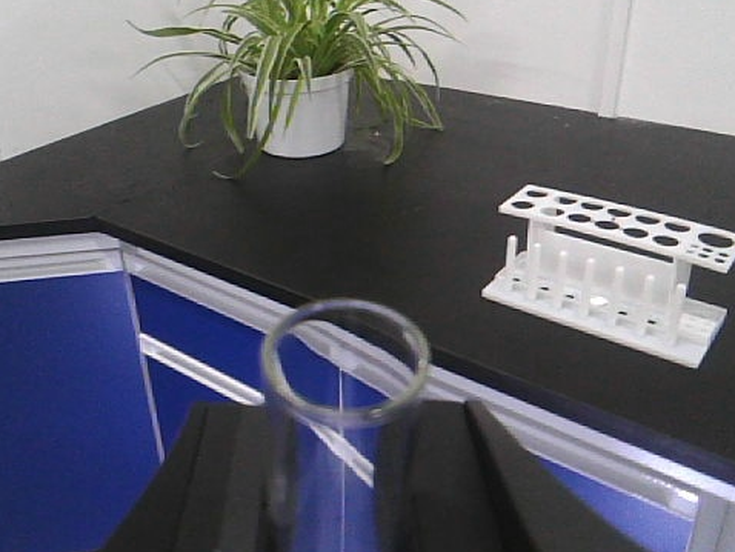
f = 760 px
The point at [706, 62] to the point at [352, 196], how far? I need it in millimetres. Approximately 591 mm.
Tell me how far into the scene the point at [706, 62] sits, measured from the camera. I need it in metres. Approximately 1.181 m.
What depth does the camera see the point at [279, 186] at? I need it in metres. Approximately 1.078 m.
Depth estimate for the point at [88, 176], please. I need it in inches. Approximately 44.4 in.
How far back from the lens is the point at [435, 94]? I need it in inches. Approximately 55.7 in.
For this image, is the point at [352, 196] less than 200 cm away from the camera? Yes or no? Yes.
